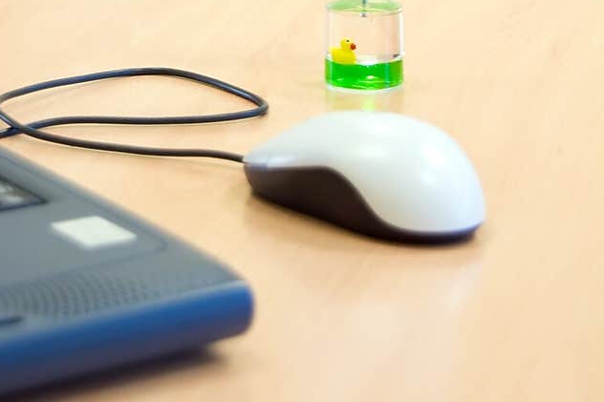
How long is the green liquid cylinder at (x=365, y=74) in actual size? about 3.8 centimetres
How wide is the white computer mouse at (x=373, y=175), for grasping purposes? about 5.0 centimetres
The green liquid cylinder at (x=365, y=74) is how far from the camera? about 113.4 centimetres
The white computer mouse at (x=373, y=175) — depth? about 94.5 centimetres
